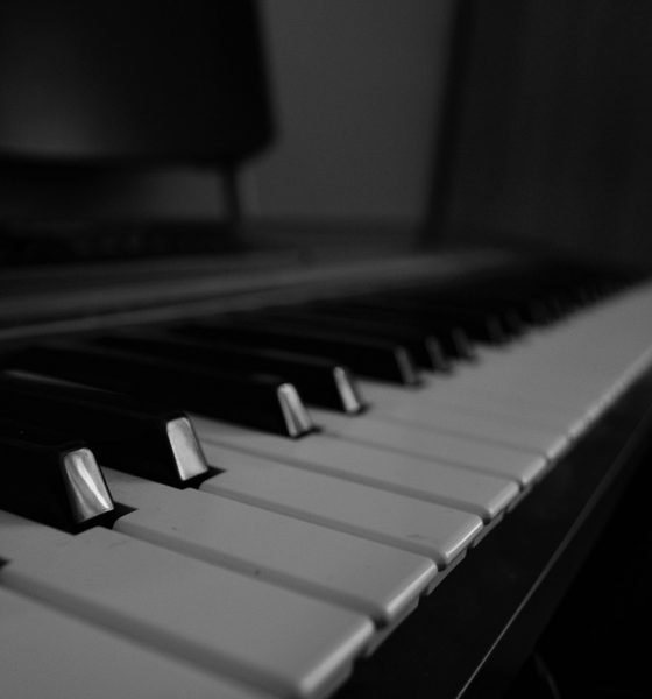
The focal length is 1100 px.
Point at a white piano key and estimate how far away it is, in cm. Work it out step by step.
Position in the image: (275, 548)
Endpoints: (114, 496), (422, 592)
Apparent size = sqrt((422 - 114)**2 + (592 - 496)**2) = 323 px
Actual size ~ 5.3 cm
Distance = focal length * actual size / apparent size = 1100 * 5.3 / 323 = 18.0 cm
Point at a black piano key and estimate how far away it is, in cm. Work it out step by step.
Position in the image: (175, 385)
Endpoints: (14, 354), (307, 415)
Apparent size = sqrt((307 - 14)**2 + (415 - 354)**2) = 299 px
Actual size ~ 6.9 cm
Distance = focal length * actual size / apparent size = 1100 * 6.9 / 299 = 25.4 cm
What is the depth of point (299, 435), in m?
0.24
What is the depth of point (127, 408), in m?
0.21
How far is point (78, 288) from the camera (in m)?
0.29
